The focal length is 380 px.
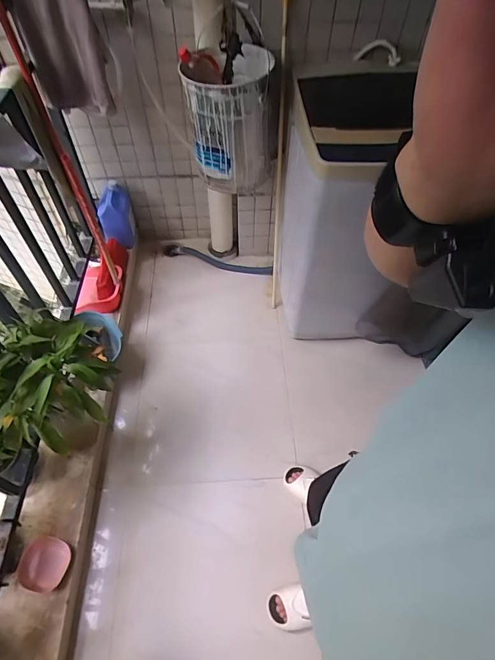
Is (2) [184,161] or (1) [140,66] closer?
(1) [140,66]

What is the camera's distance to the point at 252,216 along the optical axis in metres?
1.727

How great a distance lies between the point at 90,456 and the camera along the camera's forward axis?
4.267 feet

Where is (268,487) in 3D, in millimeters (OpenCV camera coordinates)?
(70, 532, 1298)

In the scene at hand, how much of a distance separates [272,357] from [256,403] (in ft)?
0.681

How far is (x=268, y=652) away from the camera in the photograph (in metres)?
1.056

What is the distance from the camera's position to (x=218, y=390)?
1605 millimetres

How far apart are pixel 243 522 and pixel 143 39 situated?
1.597m

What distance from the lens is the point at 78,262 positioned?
5.005 feet

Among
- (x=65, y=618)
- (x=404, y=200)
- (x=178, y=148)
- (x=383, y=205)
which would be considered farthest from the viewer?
(x=178, y=148)

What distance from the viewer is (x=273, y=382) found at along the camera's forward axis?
163.5cm

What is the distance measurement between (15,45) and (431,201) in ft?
4.182

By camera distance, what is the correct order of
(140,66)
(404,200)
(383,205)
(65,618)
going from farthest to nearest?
(140,66)
(65,618)
(383,205)
(404,200)

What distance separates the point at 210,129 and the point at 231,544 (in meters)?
1.282

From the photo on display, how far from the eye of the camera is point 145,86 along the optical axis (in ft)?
4.439

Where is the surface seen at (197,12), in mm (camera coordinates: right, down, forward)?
(-156, -989, 1195)

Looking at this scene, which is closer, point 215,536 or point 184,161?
point 215,536

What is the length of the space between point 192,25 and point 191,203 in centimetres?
69.5

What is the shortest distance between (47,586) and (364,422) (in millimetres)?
1218

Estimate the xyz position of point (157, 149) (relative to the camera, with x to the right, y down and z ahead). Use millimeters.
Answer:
(-374, -750, 1591)

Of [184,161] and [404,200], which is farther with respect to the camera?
[184,161]

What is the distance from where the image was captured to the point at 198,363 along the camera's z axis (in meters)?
1.603

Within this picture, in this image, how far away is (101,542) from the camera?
5.745ft
